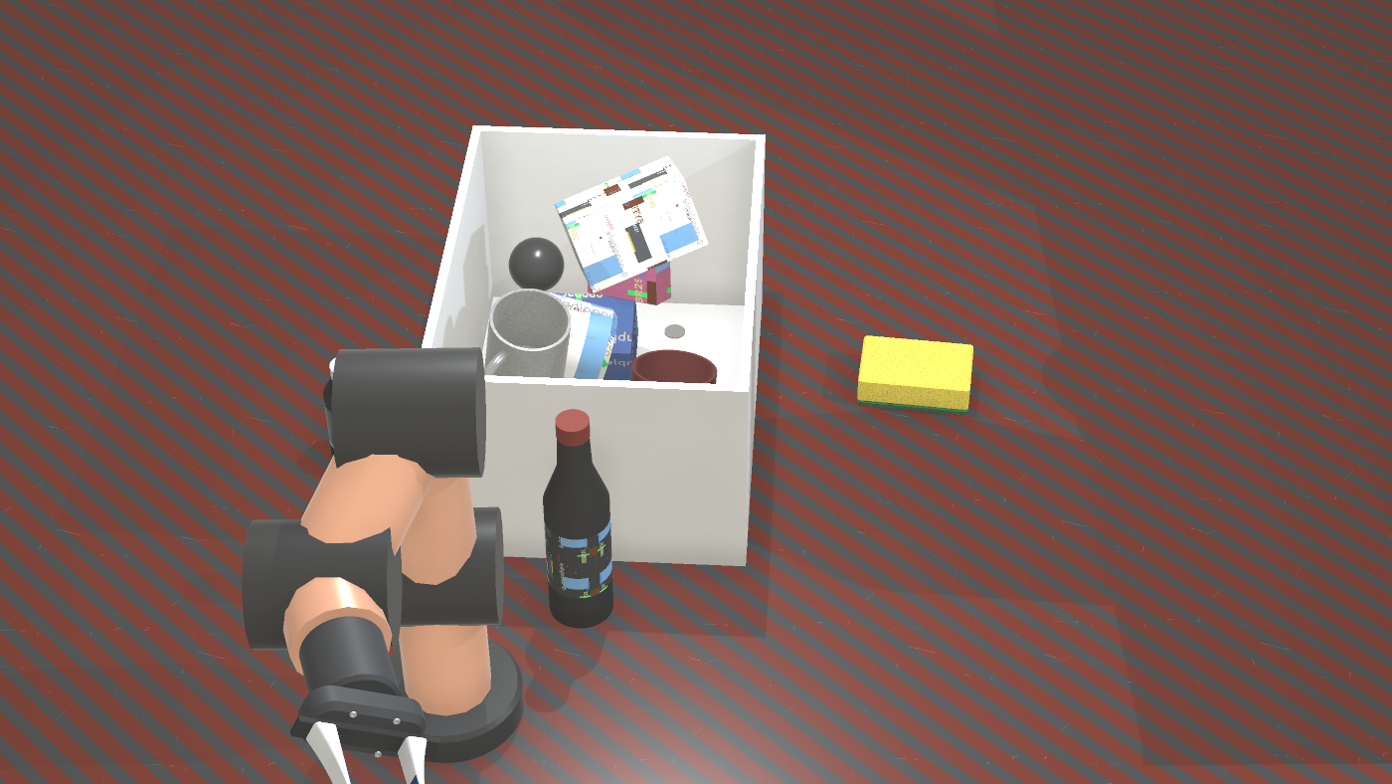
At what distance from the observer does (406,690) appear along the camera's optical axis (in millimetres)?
2042

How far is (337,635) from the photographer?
1.69 m

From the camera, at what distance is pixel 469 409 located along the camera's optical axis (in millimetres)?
1737

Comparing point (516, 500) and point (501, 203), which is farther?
point (501, 203)

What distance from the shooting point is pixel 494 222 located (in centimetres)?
245.0

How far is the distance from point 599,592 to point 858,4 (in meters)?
1.12

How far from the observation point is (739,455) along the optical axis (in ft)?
6.95

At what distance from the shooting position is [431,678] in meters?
2.00

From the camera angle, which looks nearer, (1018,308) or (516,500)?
(516,500)

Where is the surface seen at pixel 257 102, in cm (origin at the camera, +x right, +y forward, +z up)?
(-53.1, 280.6, 34.9)

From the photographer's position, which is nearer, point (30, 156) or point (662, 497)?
point (662, 497)

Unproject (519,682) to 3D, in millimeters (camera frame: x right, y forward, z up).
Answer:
(-156, 2056, -257)

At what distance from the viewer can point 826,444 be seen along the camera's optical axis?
2341mm

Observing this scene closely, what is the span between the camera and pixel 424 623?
1.94 m

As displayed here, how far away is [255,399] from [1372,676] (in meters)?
1.14

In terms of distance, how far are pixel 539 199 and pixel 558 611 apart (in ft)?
1.62

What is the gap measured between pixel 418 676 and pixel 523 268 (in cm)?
51.4
